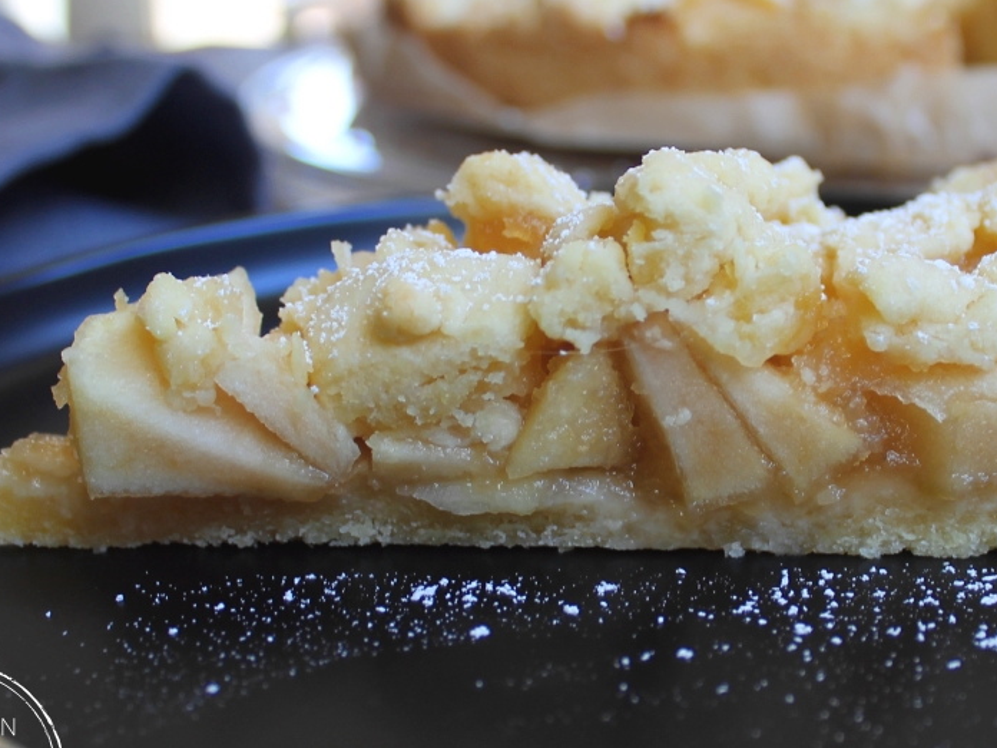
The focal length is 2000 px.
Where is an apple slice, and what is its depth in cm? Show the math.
Pixel: (165, 430)
Opposite edges: (66, 368), (310, 499)
Apparent size = √((310 - 66)² + (499 - 368)²) = 277 px
Real size ≈ 2.6 cm
Depth = focal length · real size / apparent size = 2000 · 2.6 / 277 = 18.8 cm
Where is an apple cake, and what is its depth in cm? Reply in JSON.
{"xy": [648, 377], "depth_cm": 19.2}
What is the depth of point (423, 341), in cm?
19.2
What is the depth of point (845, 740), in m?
0.169
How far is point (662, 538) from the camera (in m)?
0.199
